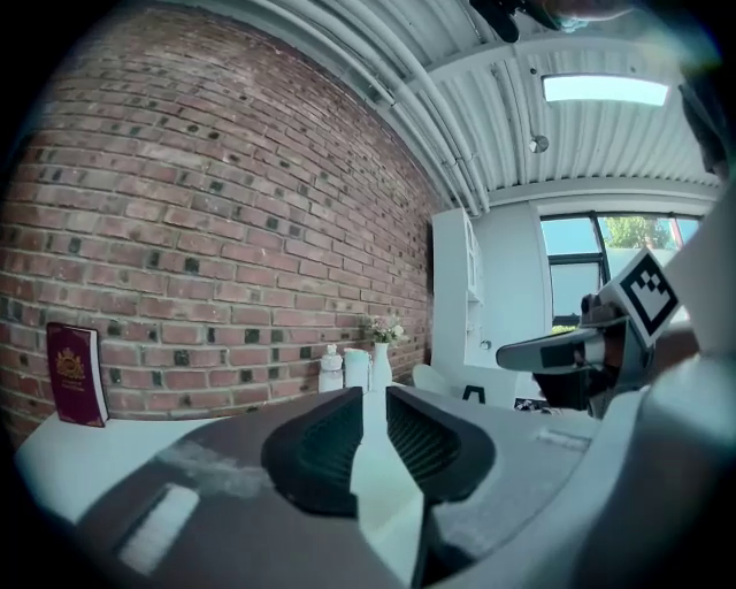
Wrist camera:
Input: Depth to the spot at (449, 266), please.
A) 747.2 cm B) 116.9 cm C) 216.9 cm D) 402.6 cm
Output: B
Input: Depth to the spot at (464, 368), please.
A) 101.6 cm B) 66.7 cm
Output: A
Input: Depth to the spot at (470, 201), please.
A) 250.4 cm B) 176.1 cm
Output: B
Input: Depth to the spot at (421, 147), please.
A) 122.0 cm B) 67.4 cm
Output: A
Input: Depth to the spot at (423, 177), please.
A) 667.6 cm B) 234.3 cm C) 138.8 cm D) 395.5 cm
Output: C
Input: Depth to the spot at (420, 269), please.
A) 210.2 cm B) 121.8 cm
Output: B
